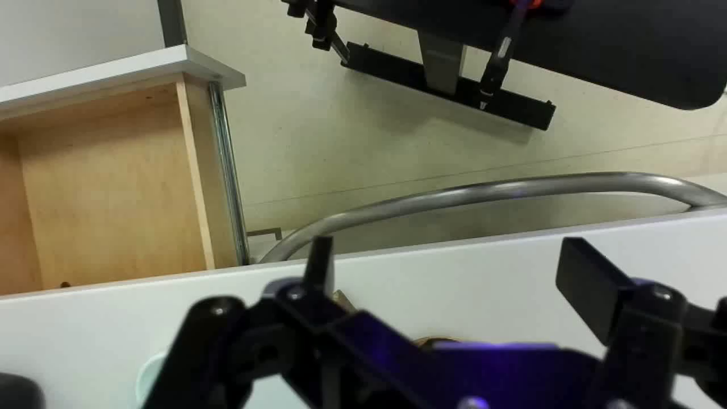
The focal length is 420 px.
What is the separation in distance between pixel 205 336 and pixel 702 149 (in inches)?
59.59

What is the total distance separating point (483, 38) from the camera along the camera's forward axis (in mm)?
462

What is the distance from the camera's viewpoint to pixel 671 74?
390 mm

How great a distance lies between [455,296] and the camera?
434 mm

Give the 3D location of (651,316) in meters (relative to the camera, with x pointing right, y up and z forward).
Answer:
(0.067, -0.026, 0.099)

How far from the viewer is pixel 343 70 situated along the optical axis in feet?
4.393

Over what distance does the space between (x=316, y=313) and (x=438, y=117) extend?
126.3 centimetres

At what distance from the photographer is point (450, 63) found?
3.027ft

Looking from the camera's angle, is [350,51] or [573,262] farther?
[350,51]

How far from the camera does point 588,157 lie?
1.255 meters

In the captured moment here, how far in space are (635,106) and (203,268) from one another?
1.250 m

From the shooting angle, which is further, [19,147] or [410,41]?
[410,41]

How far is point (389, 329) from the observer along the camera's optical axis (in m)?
0.093

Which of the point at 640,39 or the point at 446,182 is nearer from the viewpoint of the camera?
the point at 640,39

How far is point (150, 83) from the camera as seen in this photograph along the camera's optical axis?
0.565 m

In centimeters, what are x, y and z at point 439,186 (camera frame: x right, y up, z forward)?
(23.1, 6.1, 132.0)

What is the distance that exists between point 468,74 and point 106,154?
1.000 meters

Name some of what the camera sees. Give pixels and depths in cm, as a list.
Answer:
- curved metal rail (483, 192): 48.9 cm
- drawer (195, 171): 57.7 cm
